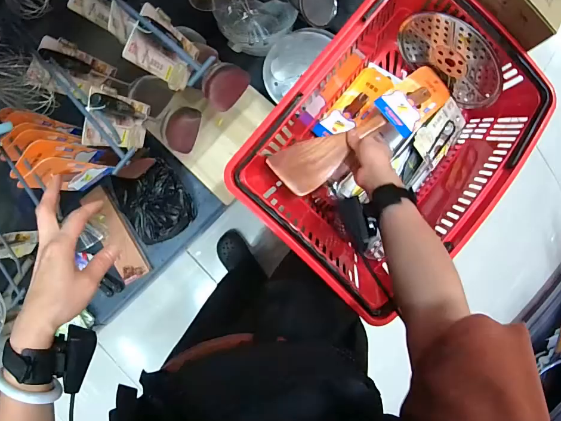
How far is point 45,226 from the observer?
0.988ft

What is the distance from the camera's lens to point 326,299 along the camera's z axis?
48.5 centimetres

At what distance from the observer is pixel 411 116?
571mm

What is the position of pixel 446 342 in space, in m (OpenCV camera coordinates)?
(0.141, 0.103, 0.264)

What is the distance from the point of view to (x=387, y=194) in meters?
0.461

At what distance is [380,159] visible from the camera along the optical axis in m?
0.493

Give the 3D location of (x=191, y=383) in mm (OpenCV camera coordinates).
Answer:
(-70, 150, 287)

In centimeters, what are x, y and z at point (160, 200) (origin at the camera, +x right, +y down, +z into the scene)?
(-33.9, -2.9, 99.8)

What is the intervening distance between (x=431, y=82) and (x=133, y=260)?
0.962m

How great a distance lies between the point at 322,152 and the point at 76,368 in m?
0.447

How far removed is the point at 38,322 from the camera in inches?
10.19

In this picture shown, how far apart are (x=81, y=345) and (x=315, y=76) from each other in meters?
0.433

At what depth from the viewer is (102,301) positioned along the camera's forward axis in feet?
3.628

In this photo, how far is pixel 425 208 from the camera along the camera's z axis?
671 mm

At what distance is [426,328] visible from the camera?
12.22 inches
